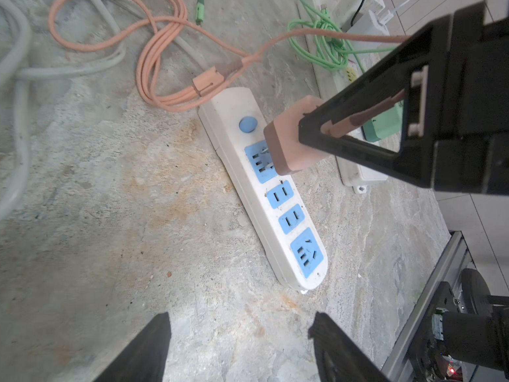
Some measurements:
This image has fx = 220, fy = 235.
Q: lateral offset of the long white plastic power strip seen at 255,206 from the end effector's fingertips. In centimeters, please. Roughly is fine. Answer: 1 centimeter to the right
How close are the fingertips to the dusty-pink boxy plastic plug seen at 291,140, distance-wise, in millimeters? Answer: 127 millimeters
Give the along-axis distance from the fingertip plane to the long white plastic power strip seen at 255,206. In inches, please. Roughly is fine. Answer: 4 inches
